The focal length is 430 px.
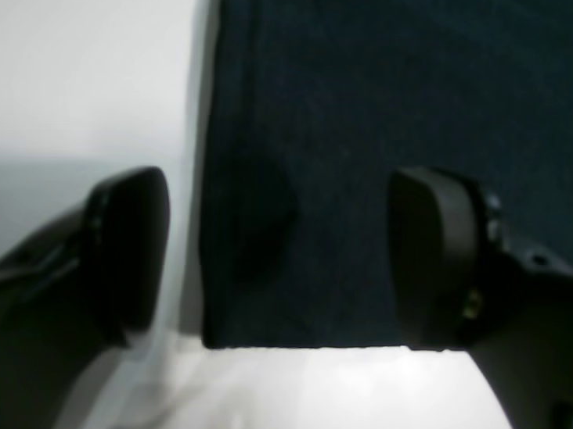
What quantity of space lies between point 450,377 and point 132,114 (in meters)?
0.13

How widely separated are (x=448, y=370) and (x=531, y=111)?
0.392ft

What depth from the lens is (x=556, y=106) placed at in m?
0.19

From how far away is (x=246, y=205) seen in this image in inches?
5.03

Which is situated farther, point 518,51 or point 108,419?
point 518,51

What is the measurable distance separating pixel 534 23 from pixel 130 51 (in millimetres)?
177

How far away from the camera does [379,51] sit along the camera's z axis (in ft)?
0.51

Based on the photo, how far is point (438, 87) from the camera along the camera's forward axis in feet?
0.55

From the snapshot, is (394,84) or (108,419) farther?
(394,84)

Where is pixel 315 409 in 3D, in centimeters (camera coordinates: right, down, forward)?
(0.9, 5.8, 12.8)

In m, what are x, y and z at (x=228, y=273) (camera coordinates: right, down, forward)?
(-0.017, 0.017, 0.124)

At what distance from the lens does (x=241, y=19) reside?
13.1cm

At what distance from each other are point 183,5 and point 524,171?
0.15 metres

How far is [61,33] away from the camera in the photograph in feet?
0.36

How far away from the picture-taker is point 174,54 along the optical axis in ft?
0.40

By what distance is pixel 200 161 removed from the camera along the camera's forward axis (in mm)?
123

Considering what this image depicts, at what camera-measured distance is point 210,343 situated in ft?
0.39

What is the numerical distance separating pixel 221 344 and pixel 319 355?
30 mm

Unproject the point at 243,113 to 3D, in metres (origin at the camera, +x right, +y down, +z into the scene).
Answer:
(-0.013, -0.031, 0.130)

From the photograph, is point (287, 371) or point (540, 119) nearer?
point (287, 371)

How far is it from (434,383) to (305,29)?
12.6 cm
